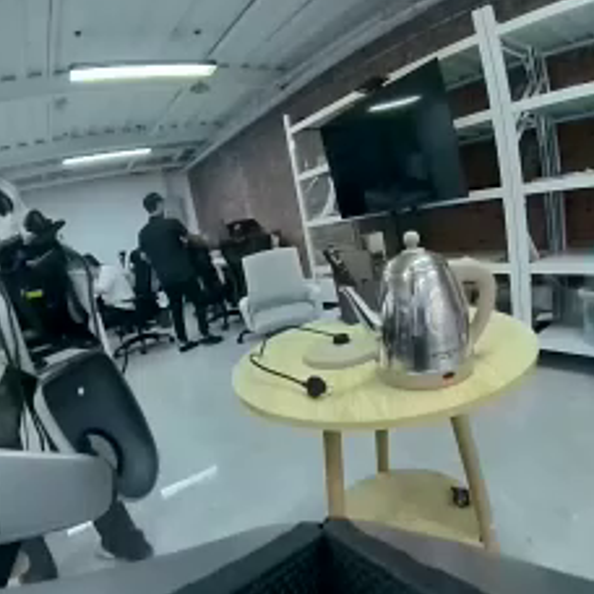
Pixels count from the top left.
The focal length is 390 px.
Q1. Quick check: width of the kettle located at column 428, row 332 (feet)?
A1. approximately 0.5 feet

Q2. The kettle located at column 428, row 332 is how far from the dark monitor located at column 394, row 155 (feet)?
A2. approximately 6.3 feet

